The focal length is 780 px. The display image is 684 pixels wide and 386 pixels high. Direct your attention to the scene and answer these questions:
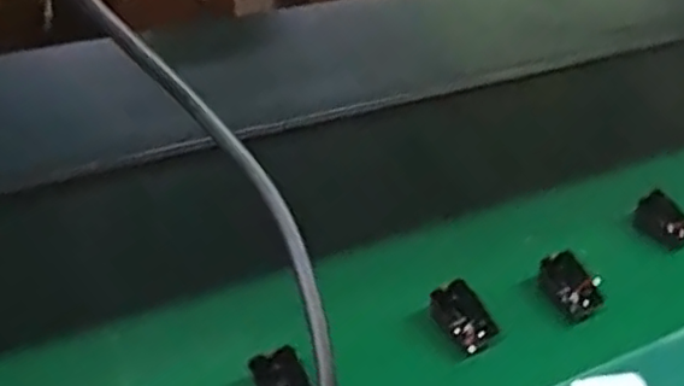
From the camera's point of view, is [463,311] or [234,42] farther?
[234,42]

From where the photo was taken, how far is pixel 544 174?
120.8 cm

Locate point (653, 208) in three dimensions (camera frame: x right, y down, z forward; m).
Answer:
(0.360, 0.018, 0.872)

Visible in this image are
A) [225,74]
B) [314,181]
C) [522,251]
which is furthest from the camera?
[225,74]

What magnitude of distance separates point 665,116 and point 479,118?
1.898 feet

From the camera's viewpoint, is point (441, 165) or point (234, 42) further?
point (234, 42)

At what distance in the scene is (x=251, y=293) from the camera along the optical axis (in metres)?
0.761

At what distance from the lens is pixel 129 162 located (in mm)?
976

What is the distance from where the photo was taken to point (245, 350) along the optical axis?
0.719 meters

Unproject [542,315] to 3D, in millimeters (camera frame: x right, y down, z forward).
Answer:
(200, 122, 762)

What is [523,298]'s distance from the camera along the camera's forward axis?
2.559 ft

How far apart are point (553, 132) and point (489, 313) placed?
1.741 feet

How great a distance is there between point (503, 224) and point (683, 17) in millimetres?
740

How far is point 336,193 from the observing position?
41.83 inches

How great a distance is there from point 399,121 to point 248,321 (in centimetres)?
44.8

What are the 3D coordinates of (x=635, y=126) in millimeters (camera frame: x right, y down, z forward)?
(559, -127, 1437)

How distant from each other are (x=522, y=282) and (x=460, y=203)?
0.323m

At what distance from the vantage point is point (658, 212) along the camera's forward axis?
2.842 feet

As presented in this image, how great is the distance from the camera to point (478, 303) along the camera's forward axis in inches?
29.31

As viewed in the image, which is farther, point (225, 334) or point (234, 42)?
point (234, 42)

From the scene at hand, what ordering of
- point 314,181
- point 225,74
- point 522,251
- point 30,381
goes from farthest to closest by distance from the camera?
point 225,74, point 314,181, point 522,251, point 30,381

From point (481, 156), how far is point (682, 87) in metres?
0.578

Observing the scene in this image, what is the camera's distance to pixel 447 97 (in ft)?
3.667
